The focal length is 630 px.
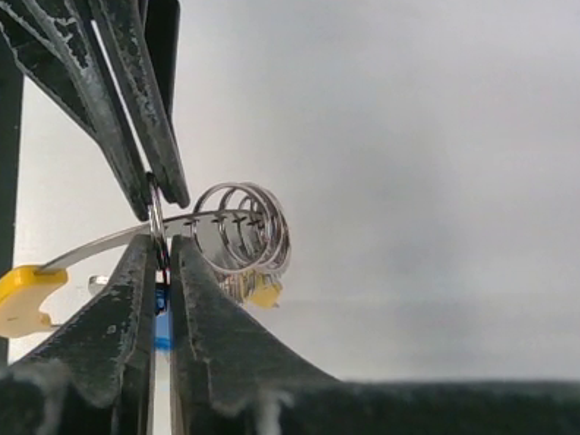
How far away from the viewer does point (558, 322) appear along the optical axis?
38.8cm

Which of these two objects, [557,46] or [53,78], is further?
[557,46]

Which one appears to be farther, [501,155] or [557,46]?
[557,46]

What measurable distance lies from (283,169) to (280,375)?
12.70 inches

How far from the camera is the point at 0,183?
36.8 cm

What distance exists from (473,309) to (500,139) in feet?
0.362

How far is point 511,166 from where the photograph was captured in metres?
0.416

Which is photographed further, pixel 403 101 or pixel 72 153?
pixel 403 101

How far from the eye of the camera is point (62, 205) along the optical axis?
0.366m

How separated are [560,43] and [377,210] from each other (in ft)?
0.583

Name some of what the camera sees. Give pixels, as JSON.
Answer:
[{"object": "keyring", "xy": [98, 246]}]

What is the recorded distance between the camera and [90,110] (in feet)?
0.430

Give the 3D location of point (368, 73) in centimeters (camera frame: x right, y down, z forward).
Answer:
(4.9, -9.4, 42.3)

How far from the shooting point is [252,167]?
0.391 m

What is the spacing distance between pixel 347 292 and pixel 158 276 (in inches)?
10.30

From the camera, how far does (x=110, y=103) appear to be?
130mm

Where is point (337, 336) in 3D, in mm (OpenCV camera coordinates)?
(24, 66, 367)

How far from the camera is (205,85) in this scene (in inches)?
15.92
